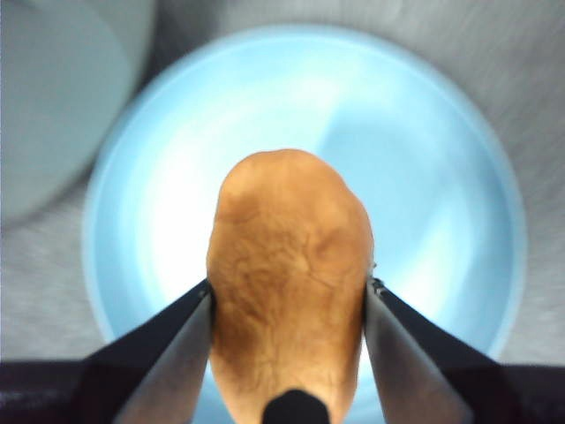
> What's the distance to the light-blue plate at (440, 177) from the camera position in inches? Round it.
8 inches.
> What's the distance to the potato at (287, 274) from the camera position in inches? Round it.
4 inches.
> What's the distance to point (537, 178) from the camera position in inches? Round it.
8 inches.
